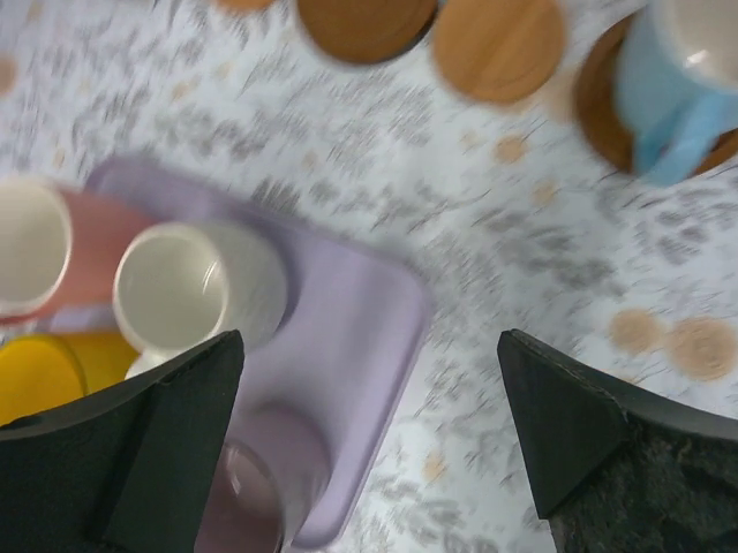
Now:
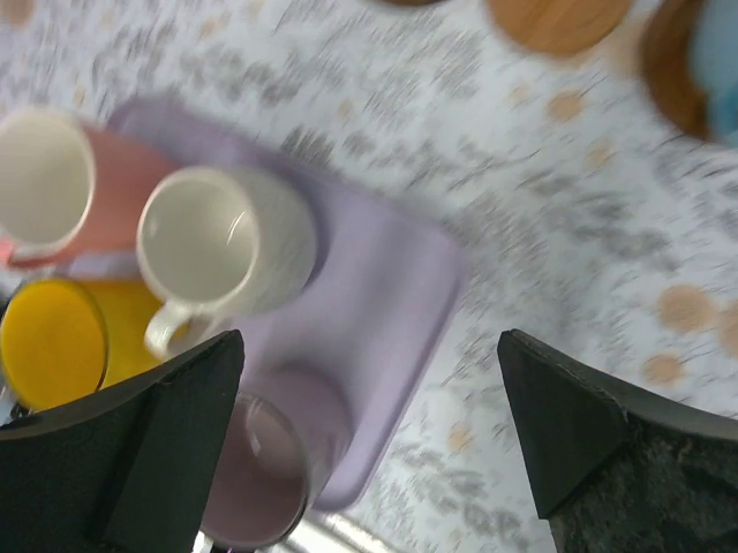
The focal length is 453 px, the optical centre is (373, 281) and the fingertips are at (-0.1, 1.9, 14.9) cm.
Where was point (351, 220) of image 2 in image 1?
[320, 264]
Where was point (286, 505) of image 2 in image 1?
[265, 544]
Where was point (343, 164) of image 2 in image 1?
[309, 210]
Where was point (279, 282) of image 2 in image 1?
[250, 327]
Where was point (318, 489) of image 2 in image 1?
[296, 527]
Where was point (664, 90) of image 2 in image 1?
[598, 132]
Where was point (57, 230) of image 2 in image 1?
[36, 288]
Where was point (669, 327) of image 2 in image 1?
[622, 349]
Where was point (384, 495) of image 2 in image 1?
[365, 530]
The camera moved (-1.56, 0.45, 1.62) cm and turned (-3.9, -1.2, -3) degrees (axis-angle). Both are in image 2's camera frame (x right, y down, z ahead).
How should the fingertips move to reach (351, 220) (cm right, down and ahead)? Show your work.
In image 1: (320, 264)
Lens distortion: small
With the camera's turn undone = (320, 264) rotated by (3.9, 1.2, 3) degrees = (331, 231)
Disparity in x = 331 − 351 = -20 px
Pixels from centre = 331 − 373 = -42 px
Depth = (focal length × move right − pixels from centre × move ahead) ÷ disparity = (453 × (-1.56) − (-42) × 1.62) ÷ (-20) = (-706.68 − (-68.04)) ÷ (-20) = -638.64 ÷ (-20) = 31.9 cm
Right of the camera = (x − centre x) × depth ÷ focal length = (351 − 373) × 31.9 ÷ 453 = -1.5 cm
Down from the camera = (y − centre y) × depth ÷ focal length = (220 − 281) × 31.9 ÷ 453 = -4.3 cm
From the fingertips = (right, down, depth) − fingertips = (-1.5, -4.3, 31.9) − (-0.1, 1.9, 14.9) = (-1.4, -6.2, 17.0) cm
Between the fingers? no
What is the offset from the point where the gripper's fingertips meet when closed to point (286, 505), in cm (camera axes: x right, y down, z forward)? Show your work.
In image 1: (265, 544)
Lens distortion: small
With the camera's turn undone = (265, 544) rotated by (3.9, 1.2, 3) degrees = (266, 498)
Disparity in x = 266 − 286 = -20 px
Pixels from centre = 266 − 373 = -107 px
Depth = (focal length × move right − pixels from centre × move ahead) ÷ disparity = (453 × (-1.56) − (-107) × 1.62) ÷ (-20) = (-706.68 − (-173.34)) ÷ (-20) = -533.34 ÷ (-20) = 26.7 cm
Right of the camera = (x − centre x) × depth ÷ focal length = (286 − 373) × 26.7 ÷ 453 = -5.1 cm
Down from the camera = (y − centre y) × depth ÷ focal length = (505 − 281) × 26.7 ÷ 453 = 13.2 cm
From the fingertips = (right, down, depth) − fingertips = (-5.1, 13.2, 26.7) − (-0.1, 1.9, 14.9) = (-5.0, 11.3, 11.8) cm
Between the fingers? no
